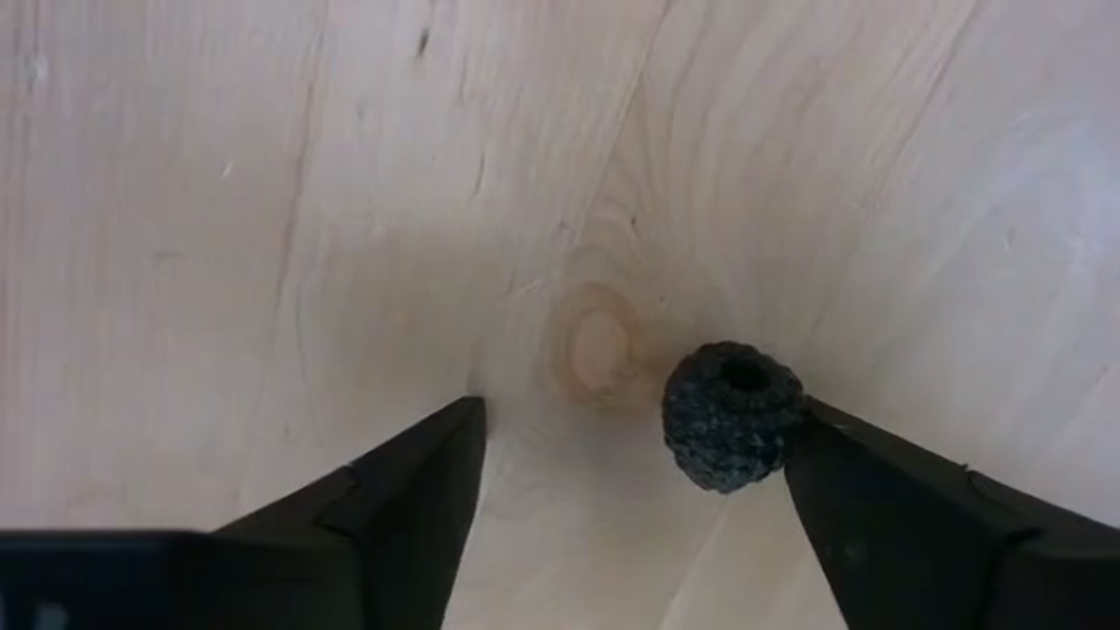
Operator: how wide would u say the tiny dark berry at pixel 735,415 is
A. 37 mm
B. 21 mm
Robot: B.
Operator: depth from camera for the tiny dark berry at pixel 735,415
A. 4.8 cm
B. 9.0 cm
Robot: B.
